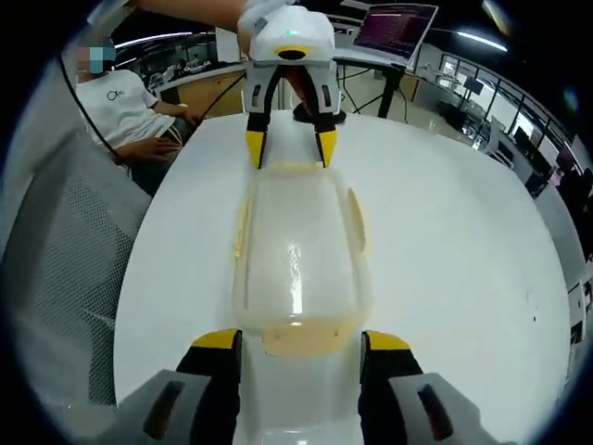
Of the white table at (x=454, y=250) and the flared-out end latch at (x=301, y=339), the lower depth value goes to the flared-out end latch.
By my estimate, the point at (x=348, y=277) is 16 centimetres from the camera.
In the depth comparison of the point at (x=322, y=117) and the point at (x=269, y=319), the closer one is the point at (x=269, y=319).
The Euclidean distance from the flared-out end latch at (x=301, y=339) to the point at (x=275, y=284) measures 5 centimetres.
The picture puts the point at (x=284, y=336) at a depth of 13 centimetres.
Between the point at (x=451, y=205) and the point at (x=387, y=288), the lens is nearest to the point at (x=387, y=288).
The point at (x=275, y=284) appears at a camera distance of 16 centimetres.
